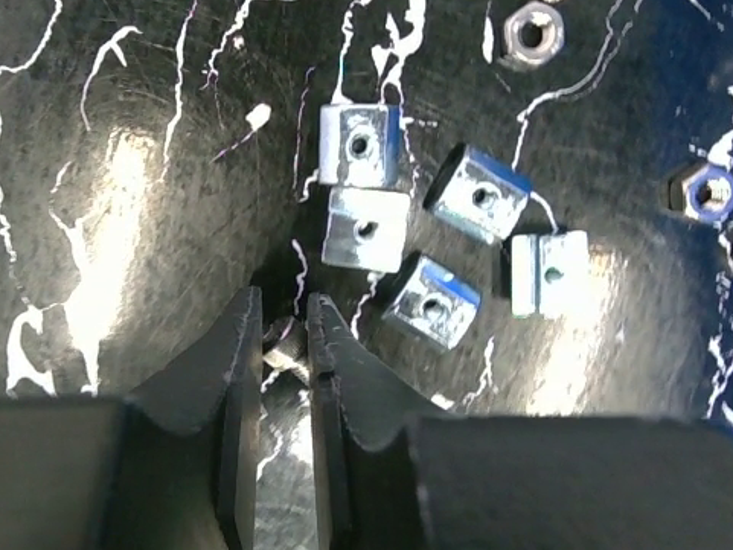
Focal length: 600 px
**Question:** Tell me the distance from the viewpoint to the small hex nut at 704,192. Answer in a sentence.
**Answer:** I'd estimate 5.9 in.

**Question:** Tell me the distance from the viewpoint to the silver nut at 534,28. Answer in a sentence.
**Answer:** I'd estimate 5.6 in.

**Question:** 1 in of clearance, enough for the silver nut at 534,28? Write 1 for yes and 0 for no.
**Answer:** 1

